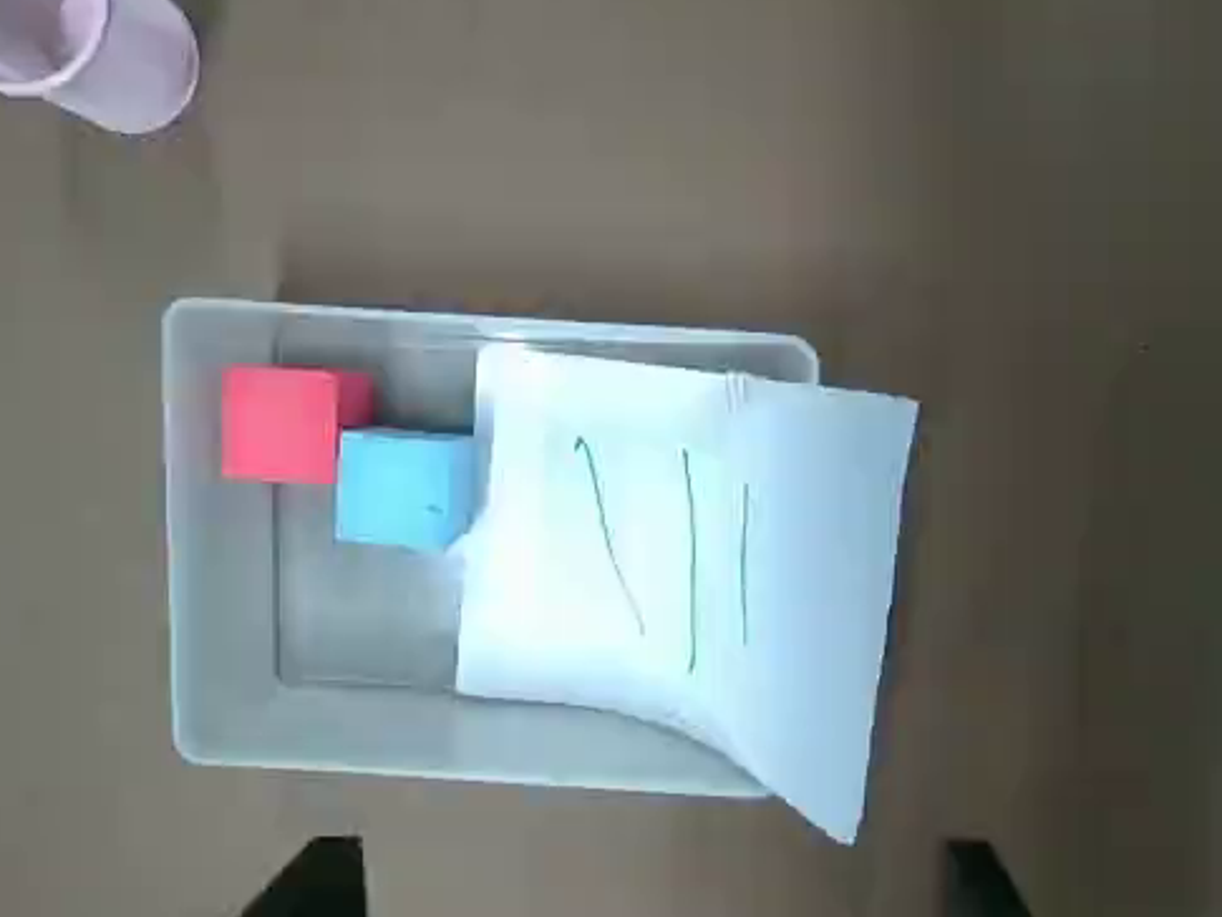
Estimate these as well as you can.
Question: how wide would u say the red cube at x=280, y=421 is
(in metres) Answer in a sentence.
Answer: The red cube at x=280, y=421 is approximately 0.068 meters in width.

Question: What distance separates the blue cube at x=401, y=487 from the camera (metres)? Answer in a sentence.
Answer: The picture puts the blue cube at x=401, y=487 at a depth of 0.528 meters.

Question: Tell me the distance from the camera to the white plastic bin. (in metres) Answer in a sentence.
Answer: Looking through the camera, the white plastic bin is about 0.536 meters away.

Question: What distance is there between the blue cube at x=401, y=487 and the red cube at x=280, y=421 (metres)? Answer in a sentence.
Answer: A straight line from the blue cube at x=401, y=487 to the red cube at x=280, y=421 would be 0.072 meters long.

